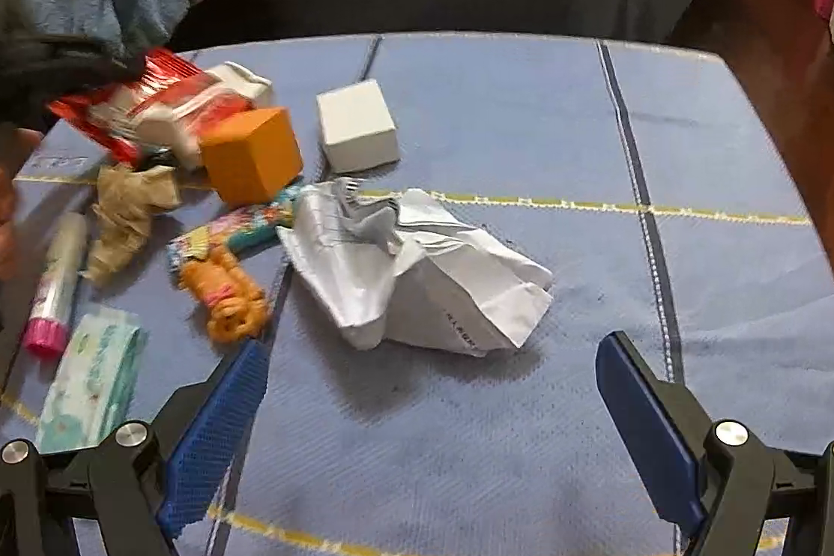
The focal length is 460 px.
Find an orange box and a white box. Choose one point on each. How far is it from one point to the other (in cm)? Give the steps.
Orange box: at (250, 153), depth ~ 20.0 cm
White box: at (359, 139), depth ~ 22.5 cm
Gap across the image ~ 4.9 cm
Depth gap = 22.5 - 20.0 = 2.5 cm
Total distance = sqrt(gap across the image**2 + depth gap**2) = sqrt(4.9**2 + 2.5**2) = 5.5 cm
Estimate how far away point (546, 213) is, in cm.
20.9
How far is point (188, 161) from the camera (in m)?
0.231
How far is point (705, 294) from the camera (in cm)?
17.2
